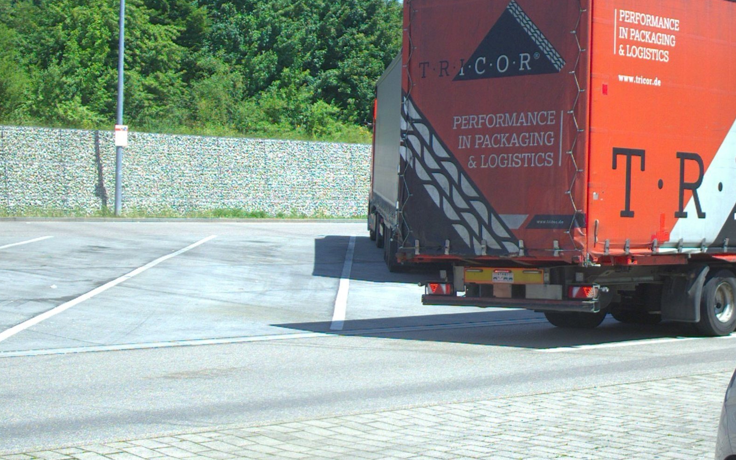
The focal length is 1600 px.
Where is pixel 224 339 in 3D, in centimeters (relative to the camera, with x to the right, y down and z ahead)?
(-157, 120, 1747)

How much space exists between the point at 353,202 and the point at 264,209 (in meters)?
4.66

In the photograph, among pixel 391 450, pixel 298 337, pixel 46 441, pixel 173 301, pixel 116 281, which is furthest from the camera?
pixel 116 281

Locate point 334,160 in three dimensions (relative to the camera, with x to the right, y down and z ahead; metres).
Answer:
(-1.13, -2.40, 55.02)

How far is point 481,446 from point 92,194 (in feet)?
130

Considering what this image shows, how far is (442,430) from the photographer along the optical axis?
9.75m

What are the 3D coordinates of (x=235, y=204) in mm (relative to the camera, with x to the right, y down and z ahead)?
(-4264, -812, 51472)

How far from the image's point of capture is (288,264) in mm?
29960

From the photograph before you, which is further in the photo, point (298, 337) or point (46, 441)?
point (298, 337)

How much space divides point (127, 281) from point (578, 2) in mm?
10594

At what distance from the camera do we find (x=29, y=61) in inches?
1914

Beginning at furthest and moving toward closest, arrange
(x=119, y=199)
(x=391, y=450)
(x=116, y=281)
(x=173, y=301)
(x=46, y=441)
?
(x=119, y=199)
(x=116, y=281)
(x=173, y=301)
(x=46, y=441)
(x=391, y=450)

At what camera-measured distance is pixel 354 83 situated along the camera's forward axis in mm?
59190

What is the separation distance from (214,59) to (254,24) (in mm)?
2582

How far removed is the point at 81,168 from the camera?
4767 cm

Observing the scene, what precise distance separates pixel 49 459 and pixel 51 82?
43112 mm

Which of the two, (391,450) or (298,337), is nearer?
(391,450)

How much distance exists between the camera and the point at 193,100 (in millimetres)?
55118

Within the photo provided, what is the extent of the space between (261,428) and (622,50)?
7748mm

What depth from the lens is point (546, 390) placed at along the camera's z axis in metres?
12.8

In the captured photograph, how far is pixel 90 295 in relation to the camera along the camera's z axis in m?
21.9

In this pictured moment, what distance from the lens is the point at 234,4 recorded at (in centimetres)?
5769

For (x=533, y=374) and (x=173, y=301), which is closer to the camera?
(x=533, y=374)
